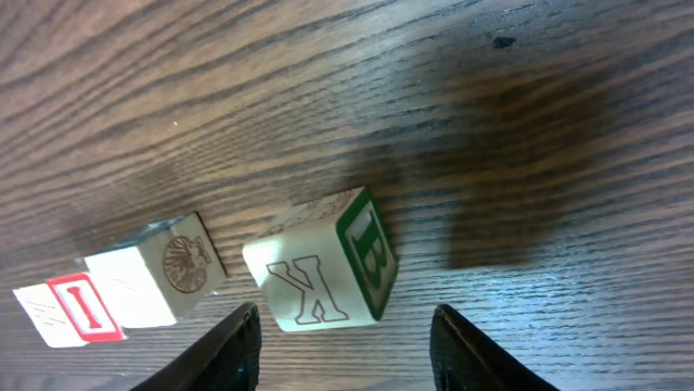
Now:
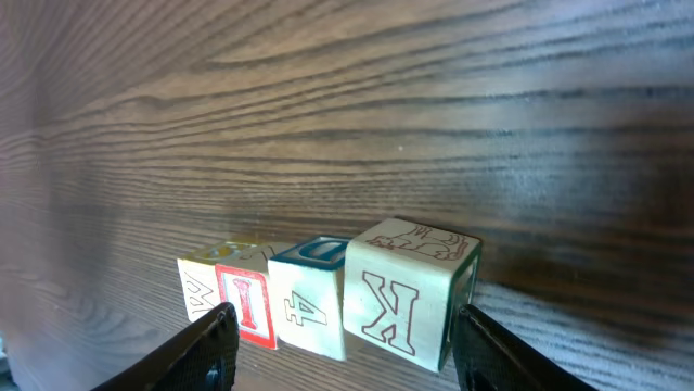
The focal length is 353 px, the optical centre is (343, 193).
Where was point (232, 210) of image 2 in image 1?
[70, 228]
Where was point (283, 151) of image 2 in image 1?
[89, 156]
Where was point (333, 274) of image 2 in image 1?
[132, 249]
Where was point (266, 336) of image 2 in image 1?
[112, 329]
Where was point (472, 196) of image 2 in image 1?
[239, 148]
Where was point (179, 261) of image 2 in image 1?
[15, 291]
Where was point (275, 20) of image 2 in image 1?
[30, 29]
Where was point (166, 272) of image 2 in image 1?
hidden
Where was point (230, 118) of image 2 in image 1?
[31, 139]
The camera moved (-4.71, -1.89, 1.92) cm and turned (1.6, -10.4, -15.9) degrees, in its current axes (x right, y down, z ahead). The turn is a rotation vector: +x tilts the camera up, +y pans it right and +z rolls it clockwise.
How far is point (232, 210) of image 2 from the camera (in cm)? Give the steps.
Match in image 1: (70, 228)
Lens distortion: small
Corrected for the turn = (70, 228) rotated by (-1.6, 10.4, 15.9) degrees = (160, 174)
Shift in x = 160 - 232 = -72 px
Pixels from centre = 160 - 343 = -183 px
Depth = (focal length · move right - pixels from centre · move ahead) / shift = (353 · (-4.71) - (-183) · 1.92) / (-72) = (-1662.63 - (-351.36)) / (-72) = -1311.27 / (-72) = 18.2 cm
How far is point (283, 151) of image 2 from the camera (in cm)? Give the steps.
Match in image 1: (89, 156)
Lens distortion: small
Corrected for the turn = (89, 156) rotated by (-1.6, 10.4, 15.9) degrees = (192, 116)
Shift in x = 192 - 283 = -91 px
Pixels from centre = 192 - 343 = -151 px
Depth = (focal length · move right - pixels from centre · move ahead) / shift = (353 · (-4.71) - (-151) · 1.92) / (-91) = (-1662.63 - (-289.92)) / (-91) = -1372.71 / (-91) = 15.1 cm
